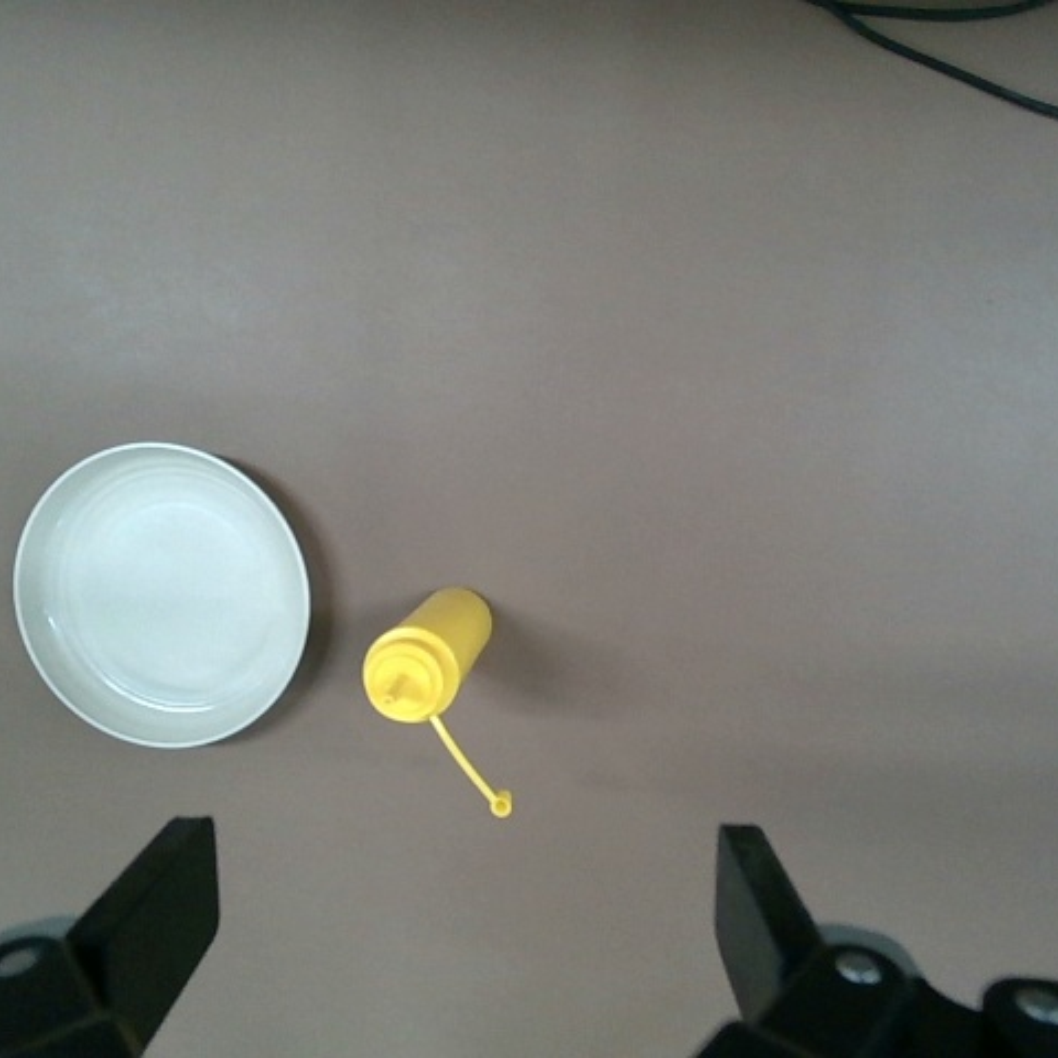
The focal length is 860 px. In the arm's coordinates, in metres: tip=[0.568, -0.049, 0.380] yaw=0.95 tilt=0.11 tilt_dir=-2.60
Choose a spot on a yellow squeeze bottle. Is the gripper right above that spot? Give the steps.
Yellow squeeze bottle: at (426, 655)
Spot straight below the gripper: (565, 581)
Gap right in the picture ~ -0.059 m
Gap up in the picture ~ -0.017 m
Picture right, in the arm's axes = (cos(yaw), sin(yaw)) = (cos(0.95), sin(0.95)) = (0.582, 0.813)
Picture up, in the arm's axes = (-sin(yaw), cos(yaw)) = (-0.813, 0.582)
Move = gap right * picture right + gap up * picture up = -0.059 * (0.582, 0.813) + (-0.017) * (-0.813, 0.582) = (-0.021, -0.058) m
Goal = tip + move = (0.568, -0.049) + (-0.021, -0.058) = (0.547, -0.107) m
Distance to move = sqrt((-0.021)**2 + (-0.058)**2) = 0.062 m
Lined up (within 0.02 m)? 0.062 >= 0.02, so no
